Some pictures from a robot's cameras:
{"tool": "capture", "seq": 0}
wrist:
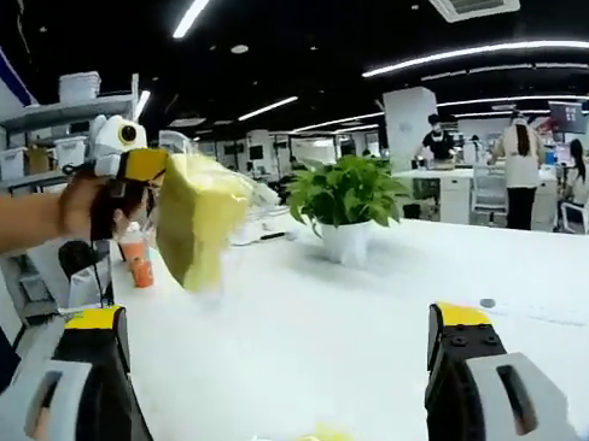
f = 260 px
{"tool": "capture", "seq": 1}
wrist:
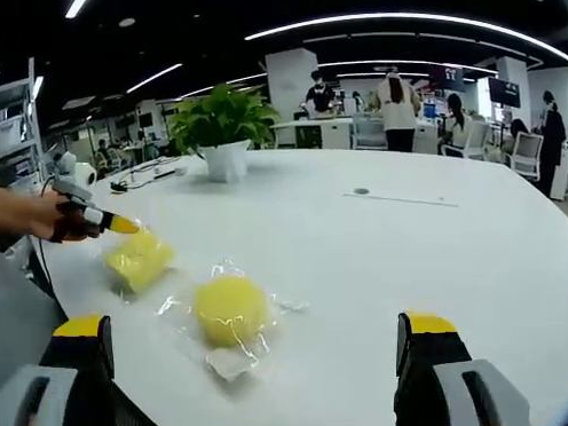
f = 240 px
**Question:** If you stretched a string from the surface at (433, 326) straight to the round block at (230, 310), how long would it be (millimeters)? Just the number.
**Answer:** 186

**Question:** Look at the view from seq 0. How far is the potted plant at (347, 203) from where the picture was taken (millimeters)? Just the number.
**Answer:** 615

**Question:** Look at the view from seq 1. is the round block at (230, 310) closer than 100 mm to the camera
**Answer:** no

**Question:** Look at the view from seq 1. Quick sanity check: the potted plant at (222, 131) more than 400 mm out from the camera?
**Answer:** yes

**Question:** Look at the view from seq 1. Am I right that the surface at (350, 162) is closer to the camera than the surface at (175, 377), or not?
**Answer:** no

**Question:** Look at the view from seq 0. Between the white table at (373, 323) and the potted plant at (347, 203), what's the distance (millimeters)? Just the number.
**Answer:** 295

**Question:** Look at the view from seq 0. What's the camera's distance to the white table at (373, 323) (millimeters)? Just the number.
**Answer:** 456

